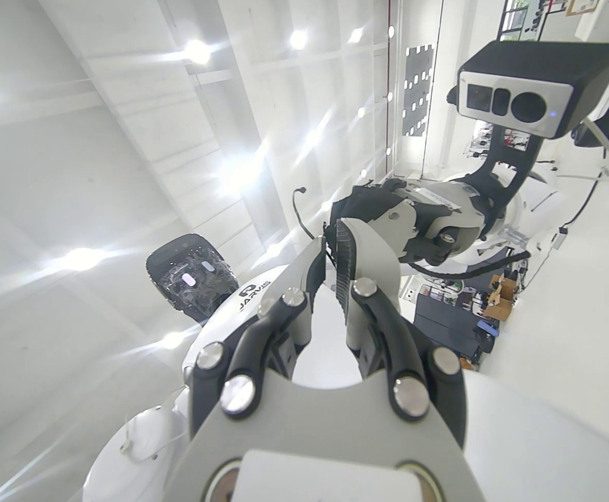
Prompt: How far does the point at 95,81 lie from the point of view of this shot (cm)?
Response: I'd say 323 centimetres.

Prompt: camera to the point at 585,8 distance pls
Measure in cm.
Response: The camera is 126 centimetres from the point at 585,8.

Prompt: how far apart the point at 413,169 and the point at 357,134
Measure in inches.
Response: About 98 inches.

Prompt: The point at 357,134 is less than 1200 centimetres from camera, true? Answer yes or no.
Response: yes

